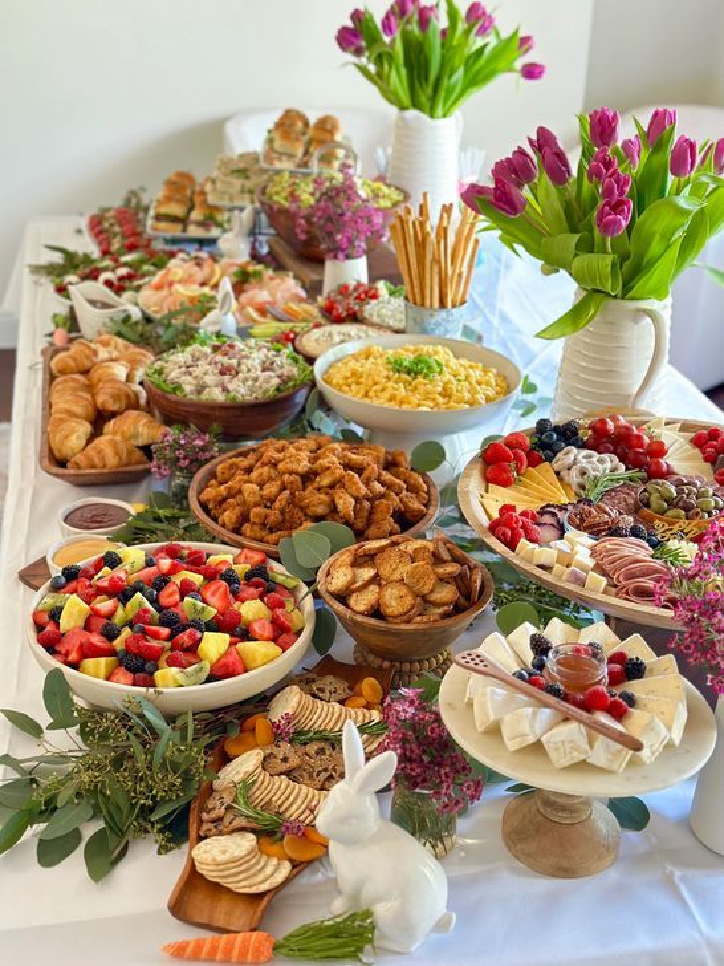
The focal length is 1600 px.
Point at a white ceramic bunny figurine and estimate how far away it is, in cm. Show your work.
Location: (381, 856)
Endpoints: (346, 723), (415, 946)
Apparent size = √((415 - 346)² + (946 - 723)²) = 233 px
Physical size ≈ 22.8 cm
Distance from the camera = focal length · physical size / apparent size = 1600 · 22.8 / 233 = 156.6 cm
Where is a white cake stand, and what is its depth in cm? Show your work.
Location: (570, 791)
Endpoints: (456, 741), (695, 772)
Apparent size = √((695 - 456)² + (772 - 741)²) = 241 px
Physical size ≈ 25.0 cm
Distance from the camera = focal length · physical size / apparent size = 1600 · 25.0 / 241 = 166.0 cm
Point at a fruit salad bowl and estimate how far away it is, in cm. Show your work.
Location: (171, 626)
Endpoints: (25, 632), (312, 621)
Apparent size = √((312 - 25)² + (632 - 621)²) = 287 px
Physical size ≈ 33.6 cm
Distance from the camera = focal length · physical size / apparent size = 1600 · 33.6 / 287 = 187.3 cm
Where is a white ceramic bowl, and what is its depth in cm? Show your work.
Location: (182, 694)
Endpoints: (47, 670), (306, 649)
Apparent size = √((306 - 47)² + (670 - 649)²) = 260 px
Physical size ≈ 29.4 cm
Distance from the camera = focal length · physical size / apparent size = 1600 · 29.4 / 260 = 180.9 cm
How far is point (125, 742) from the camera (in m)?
1.77
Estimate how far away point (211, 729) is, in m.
1.84
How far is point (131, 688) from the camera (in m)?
1.79
